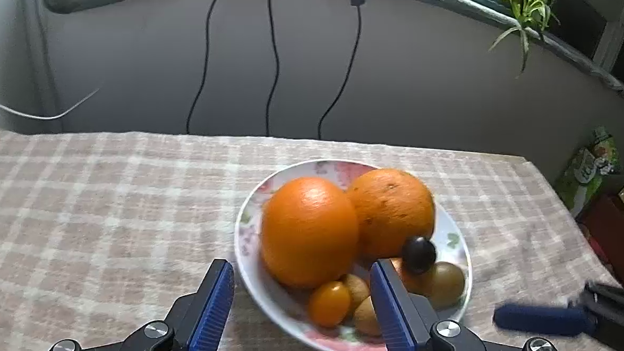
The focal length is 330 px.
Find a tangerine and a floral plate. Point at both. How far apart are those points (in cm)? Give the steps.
Tangerine: at (309, 223), depth ≈ 18.6 cm
Floral plate: at (283, 310), depth ≈ 18.3 cm
Difference in the image plane ≈ 5.4 cm
Depth difference = 18.6 - 18.3 = 0.3 cm
Total distance = √(difference in the image plane² + depth difference²) = √(5.4² + 0.3²) = 5.4 cm
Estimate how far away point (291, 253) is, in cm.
18.4
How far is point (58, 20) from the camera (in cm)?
33.6
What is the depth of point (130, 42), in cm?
38.2
